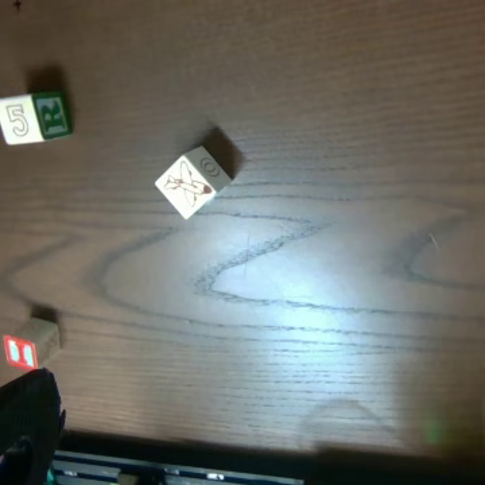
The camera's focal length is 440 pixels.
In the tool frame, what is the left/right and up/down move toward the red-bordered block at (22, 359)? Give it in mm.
204 millimetres to the left / 169 millimetres down.
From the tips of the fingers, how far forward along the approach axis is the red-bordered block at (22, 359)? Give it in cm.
Approx. 21.5 centimetres.
